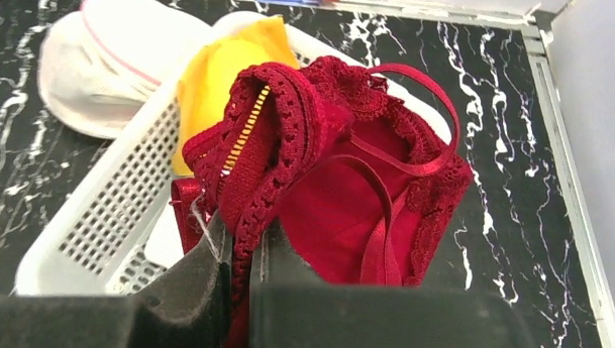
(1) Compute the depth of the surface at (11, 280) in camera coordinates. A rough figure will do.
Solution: 400 mm.
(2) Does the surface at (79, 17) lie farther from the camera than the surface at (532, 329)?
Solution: No.
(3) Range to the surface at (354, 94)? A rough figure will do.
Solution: 155 mm.
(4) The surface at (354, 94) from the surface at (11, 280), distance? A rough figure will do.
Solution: 412 mm.
